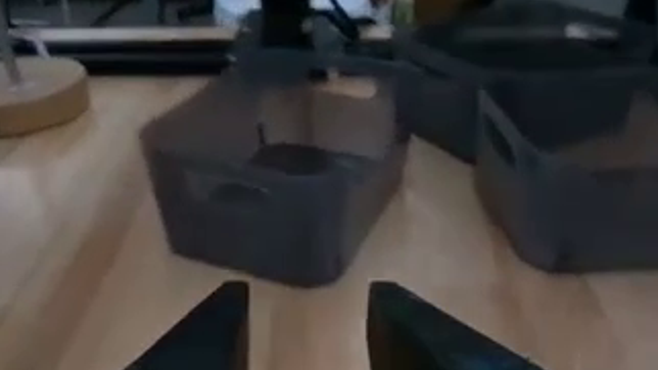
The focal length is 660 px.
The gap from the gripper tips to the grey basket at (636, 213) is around 0.350 meters.
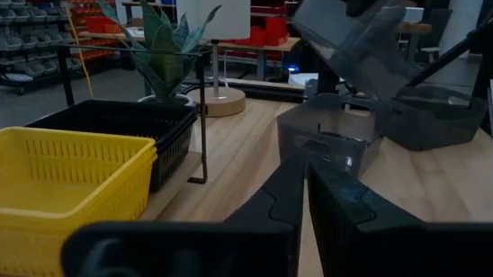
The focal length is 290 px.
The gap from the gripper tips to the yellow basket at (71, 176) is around 0.286 meters.
